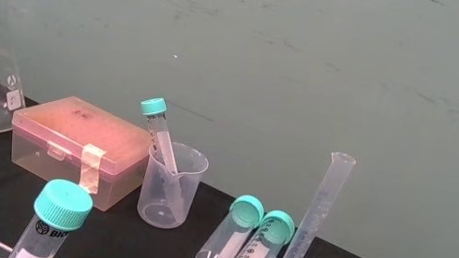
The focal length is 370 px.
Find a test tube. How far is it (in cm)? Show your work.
Position in the image: (226, 240)
Opposite edges: (215, 229), (240, 246)
Size in the image = sqrt((240 - 215)**2 + (246 - 229)**2) = 30 px
Actual size ~ 3.0 cm
Distance = focal length * actual size / size in the image = 370 * 3.0 / 30 = 37.0 cm
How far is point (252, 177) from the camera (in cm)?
69.4
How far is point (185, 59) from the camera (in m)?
0.66
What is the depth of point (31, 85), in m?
0.81
